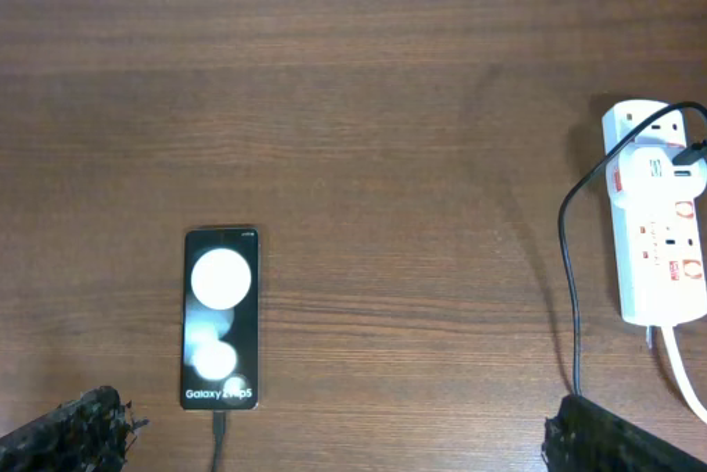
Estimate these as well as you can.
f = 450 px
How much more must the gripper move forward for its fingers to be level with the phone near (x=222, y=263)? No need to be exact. Approx. 0.31 meters
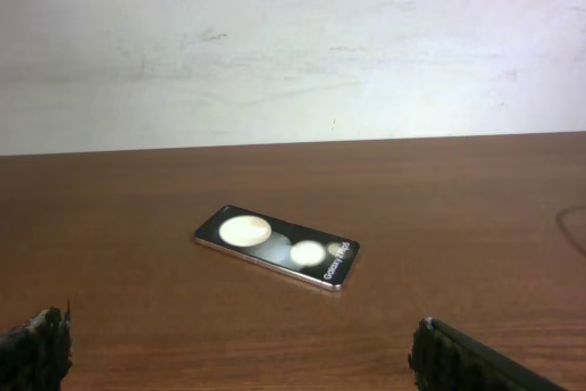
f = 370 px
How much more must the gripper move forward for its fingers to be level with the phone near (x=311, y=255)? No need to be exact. Approx. 0.23 meters
